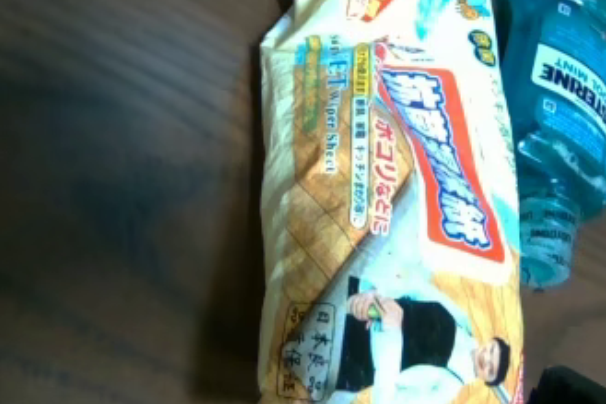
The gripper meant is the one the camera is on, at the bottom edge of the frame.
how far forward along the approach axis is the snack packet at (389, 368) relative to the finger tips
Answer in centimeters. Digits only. 6.0
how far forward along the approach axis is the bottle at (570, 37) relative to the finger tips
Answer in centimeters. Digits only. 21.4
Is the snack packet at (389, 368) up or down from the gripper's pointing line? down
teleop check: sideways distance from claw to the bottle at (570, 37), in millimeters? right by 159
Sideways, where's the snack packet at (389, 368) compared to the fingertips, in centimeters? right by 4.5
